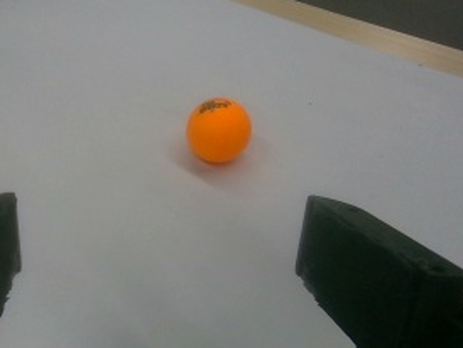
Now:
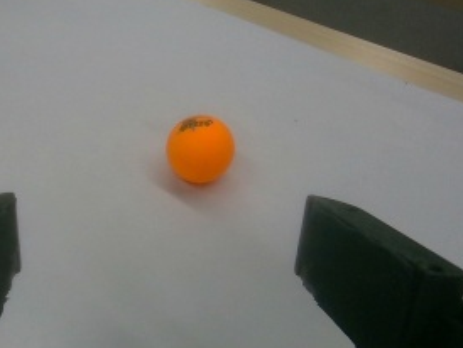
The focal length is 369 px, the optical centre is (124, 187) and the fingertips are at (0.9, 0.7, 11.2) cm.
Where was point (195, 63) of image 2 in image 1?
[211, 51]
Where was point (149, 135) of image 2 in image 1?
[169, 119]
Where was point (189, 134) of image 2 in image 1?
[208, 115]
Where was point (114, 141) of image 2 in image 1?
[135, 126]
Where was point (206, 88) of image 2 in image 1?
[223, 75]
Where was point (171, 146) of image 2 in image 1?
[191, 127]
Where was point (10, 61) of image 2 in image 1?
[34, 56]
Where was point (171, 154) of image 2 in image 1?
[191, 135]
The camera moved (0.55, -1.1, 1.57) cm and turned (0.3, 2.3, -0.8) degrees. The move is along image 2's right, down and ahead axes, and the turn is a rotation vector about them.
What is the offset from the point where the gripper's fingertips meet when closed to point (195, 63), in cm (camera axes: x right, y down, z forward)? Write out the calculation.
Match in image 1: (211, 51)
Lens distortion: small
Corrected for the turn = (211, 51) rotated by (-0.3, -2.3, 0.8) degrees = (197, 55)
Parallax in y = 55 - 63 = -8 px, too small to triangulate
Estimated depth: about 32.2 cm
Right of the camera = (x - centre x) * depth / focal length = (195 - 124) * 32.2 / 369 = 6.2 cm
Down from the camera = (y - centre y) * depth / focal length = (63 - 187) * 32.2 / 369 = -10.8 cm
From the fingertips = (right, down, depth) - fingertips = (6.2, -10.8, 32.2) - (0.9, 0.7, 11.2) = (5.3, -11.5, 21.0) cm
Would the fingertips close on that exact spot? no
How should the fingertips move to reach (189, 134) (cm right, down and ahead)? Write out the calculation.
Match in image 1: (208, 115)
Lens distortion: small
Corrected for the turn = (208, 115) rotated by (-0.3, -2.3, 0.8) degrees = (193, 119)
Parallax in y = 119 - 134 = -15 px
Pixels from centre = 119 - 187 = -68 px
Depth = (focal length * move down - pixels from centre * move ahead) / parallax = (369 * (-1.1) - (-68) * 1.57) / (-15) = (-405.9 - (-106.76)) / (-15) = -299.14 / (-15) = 19.9 cm
Right of the camera = (x - centre x) * depth / focal length = (189 - 124) * 19.9 / 369 = 3.5 cm
Down from the camera = (y - centre y) * depth / focal length = (134 - 187) * 19.9 / 369 = -2.9 cm
From the fingertips = (right, down, depth) - fingertips = (3.5, -2.9, 19.9) - (0.9, 0.7, 11.2) = (2.6, -3.6, 8.7) cm
Would the fingertips close on that exact spot? no
